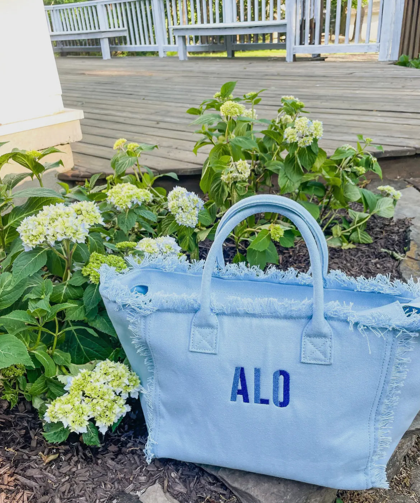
Q1. Check whether the distance from the camera to the point at column 276, row 138 exceeds 300 cm.
A: No
B: Yes
A1. A

Q2. Does the gap between the lens and the tote bag handle near column 313, row 328 exceed 41 cm?
A: Yes
B: No
A2. A

Q3. Camera distance of the hydrangea bush near column 285, row 174?
A: 256 cm
B: 839 cm
C: 141 cm
D: 463 cm
A3. C

Q4. Report the depth value at the point at column 376, row 299.
A: 52 cm
B: 103 cm
A4. B

Q5. How far does the camera sit from the point at column 396, row 422?
A: 169 cm
B: 102 cm
A5. B

Q6. What distance is the point at column 413, row 326 from the camera at?
A: 145 cm
B: 95 cm
A6. B

